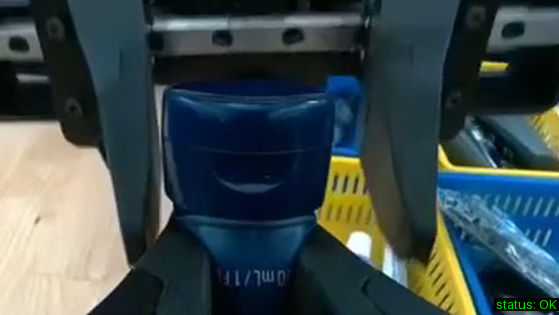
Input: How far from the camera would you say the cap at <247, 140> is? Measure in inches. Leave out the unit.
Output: 3.0
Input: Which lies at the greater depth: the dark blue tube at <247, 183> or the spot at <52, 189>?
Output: spot at <52, 189>
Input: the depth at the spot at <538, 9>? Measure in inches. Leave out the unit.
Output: 6.3
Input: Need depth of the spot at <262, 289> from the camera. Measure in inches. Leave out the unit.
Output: 3.1
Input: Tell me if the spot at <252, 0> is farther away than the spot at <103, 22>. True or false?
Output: true
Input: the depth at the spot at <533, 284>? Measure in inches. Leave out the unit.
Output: 11.9
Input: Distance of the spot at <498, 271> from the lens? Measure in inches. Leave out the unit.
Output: 12.3
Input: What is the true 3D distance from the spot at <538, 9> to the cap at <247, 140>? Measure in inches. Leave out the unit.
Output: 4.7
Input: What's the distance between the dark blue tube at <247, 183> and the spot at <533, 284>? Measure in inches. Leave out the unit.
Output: 10.5
